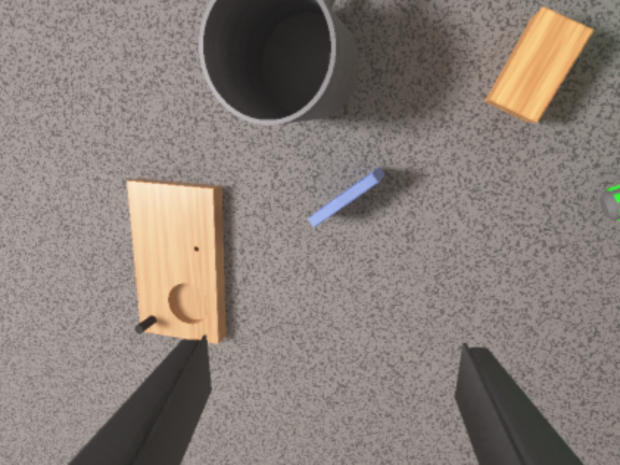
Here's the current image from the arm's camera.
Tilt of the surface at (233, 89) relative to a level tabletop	89°
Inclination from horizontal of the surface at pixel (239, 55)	89°
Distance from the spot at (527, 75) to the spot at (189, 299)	0.293 metres
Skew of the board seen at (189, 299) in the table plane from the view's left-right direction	88°
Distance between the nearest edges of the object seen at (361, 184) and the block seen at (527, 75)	0.078 metres
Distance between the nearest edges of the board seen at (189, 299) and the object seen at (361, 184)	0.079 metres
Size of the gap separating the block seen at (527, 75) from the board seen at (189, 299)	0.195 metres
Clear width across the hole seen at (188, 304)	0.036 metres
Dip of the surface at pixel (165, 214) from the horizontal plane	0°
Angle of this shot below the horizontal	69°
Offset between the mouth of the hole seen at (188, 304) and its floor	0.009 metres
